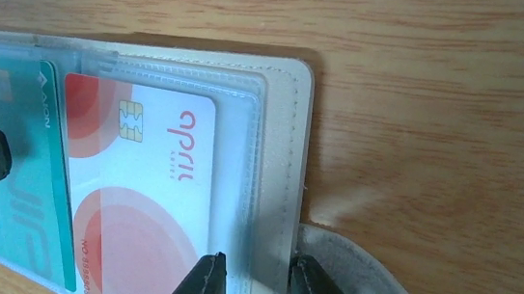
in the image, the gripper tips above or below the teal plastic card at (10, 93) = below
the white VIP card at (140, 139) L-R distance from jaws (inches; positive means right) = -1.3
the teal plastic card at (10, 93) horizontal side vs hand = left
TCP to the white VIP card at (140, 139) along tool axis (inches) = 1.1
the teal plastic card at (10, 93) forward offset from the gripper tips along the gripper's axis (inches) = 2.2
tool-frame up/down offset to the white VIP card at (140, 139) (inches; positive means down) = -1.0
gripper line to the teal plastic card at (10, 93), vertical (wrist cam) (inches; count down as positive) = -1.1
